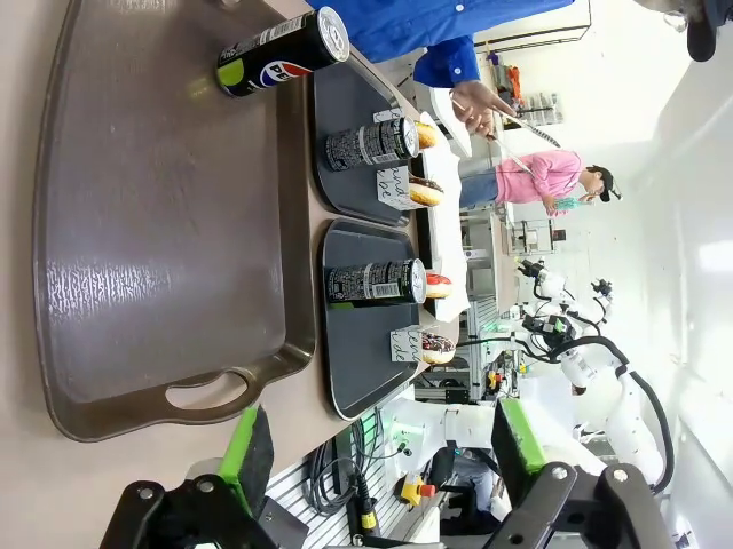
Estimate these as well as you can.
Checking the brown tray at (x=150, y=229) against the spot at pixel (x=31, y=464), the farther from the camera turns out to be the brown tray at (x=150, y=229).
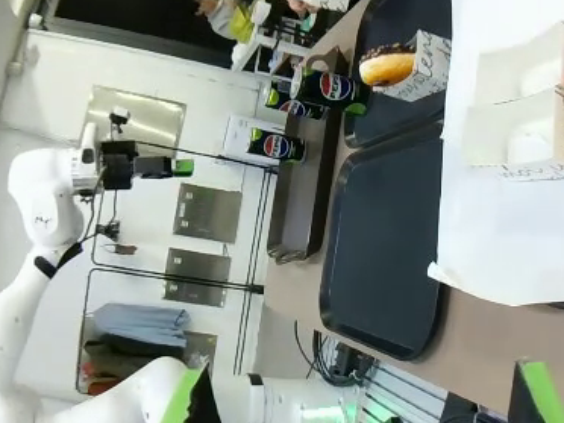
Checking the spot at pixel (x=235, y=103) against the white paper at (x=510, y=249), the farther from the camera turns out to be the spot at pixel (x=235, y=103).
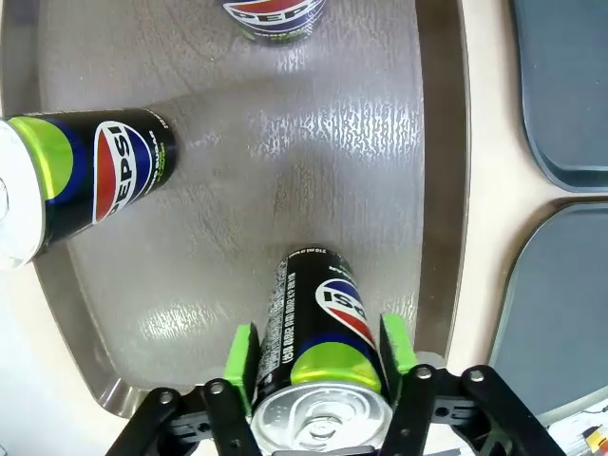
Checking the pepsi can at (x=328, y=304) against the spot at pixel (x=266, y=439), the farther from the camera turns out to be the pepsi can at (x=328, y=304).
